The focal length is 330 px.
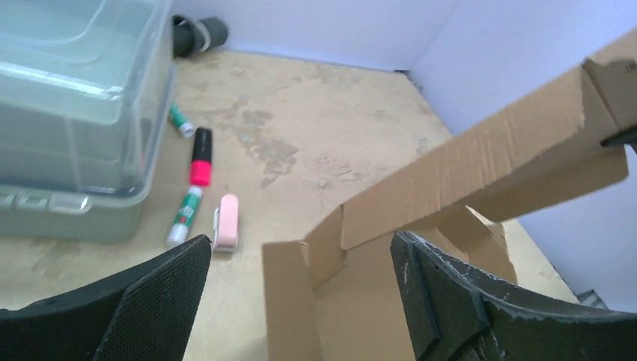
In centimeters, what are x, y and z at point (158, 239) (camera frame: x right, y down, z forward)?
(-19.3, 6.8, 38.0)

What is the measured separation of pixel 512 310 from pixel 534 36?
0.87 metres

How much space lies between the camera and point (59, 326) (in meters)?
0.06

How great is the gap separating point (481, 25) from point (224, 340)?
2.964 ft

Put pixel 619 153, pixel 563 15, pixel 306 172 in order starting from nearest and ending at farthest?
pixel 619 153 → pixel 306 172 → pixel 563 15

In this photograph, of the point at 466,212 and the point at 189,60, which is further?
the point at 189,60

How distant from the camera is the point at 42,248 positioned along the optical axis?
327 mm

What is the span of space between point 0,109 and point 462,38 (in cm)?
94.8

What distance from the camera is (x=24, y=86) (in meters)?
0.20

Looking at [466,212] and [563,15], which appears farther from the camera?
[563,15]

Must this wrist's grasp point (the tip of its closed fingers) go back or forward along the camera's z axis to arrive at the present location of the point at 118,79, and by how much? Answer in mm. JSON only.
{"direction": "forward", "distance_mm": 79}

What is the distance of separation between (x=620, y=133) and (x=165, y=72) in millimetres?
446

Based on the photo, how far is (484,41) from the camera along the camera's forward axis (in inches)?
32.29

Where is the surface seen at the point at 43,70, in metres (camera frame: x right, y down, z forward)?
(-0.176, -0.070, 0.203)

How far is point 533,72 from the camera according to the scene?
28.82 inches

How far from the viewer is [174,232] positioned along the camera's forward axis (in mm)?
374

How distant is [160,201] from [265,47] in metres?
0.47

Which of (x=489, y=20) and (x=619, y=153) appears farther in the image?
(x=489, y=20)

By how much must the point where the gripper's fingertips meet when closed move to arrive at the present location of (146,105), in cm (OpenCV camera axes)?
(-14.0, -8.8, 12.2)

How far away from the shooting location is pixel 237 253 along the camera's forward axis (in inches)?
16.15

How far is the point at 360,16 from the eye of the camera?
2.557 ft

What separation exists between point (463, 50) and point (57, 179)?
0.93 meters

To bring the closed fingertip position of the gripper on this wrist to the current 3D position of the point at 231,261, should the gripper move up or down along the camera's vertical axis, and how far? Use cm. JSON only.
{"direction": "down", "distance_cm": 7.4}

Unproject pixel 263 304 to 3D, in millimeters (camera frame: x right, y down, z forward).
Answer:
(-71, 146, 385)

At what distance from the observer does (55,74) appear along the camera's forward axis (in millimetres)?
205

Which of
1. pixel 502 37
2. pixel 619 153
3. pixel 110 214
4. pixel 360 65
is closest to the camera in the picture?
pixel 110 214

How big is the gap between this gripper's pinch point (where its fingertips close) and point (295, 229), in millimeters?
324
